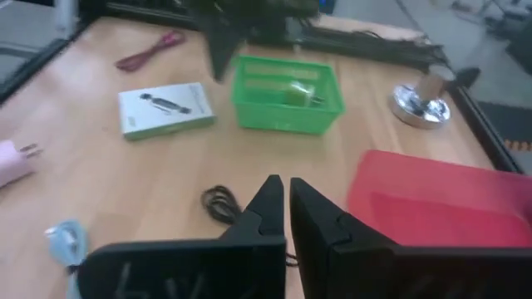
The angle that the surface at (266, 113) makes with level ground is 80 deg.
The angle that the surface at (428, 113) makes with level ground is 13 deg.
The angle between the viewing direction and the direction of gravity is 41 deg.
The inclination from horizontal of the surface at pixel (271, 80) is 79 deg.
